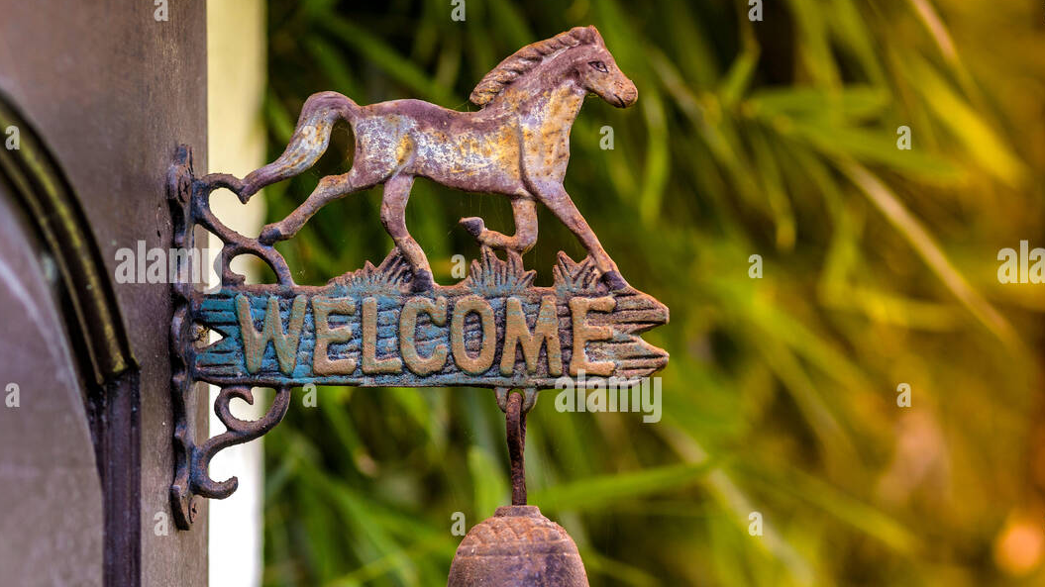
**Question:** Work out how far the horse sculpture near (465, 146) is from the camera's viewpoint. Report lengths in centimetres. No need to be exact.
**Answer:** 84

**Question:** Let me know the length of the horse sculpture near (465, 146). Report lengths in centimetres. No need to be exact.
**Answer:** 16

